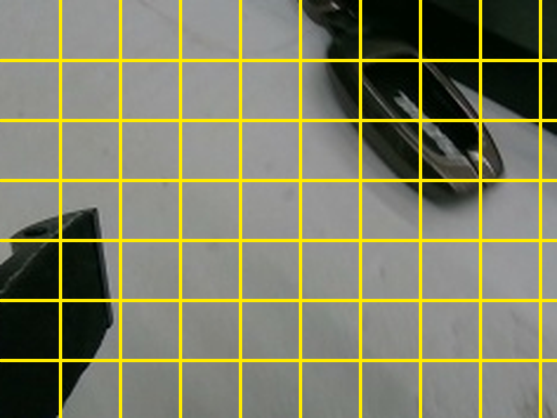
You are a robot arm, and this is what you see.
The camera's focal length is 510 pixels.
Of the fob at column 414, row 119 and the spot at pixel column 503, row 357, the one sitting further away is the fob at column 414, row 119.
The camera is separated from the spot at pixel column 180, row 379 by 144 mm.
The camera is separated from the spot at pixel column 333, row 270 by 165 mm.
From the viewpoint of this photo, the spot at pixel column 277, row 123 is 201 mm away.
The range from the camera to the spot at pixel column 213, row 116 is 203 mm.
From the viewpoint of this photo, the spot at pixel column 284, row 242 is 170 mm away.
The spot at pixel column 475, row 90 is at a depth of 215 mm.
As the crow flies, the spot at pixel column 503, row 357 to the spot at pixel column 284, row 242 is 76 mm.
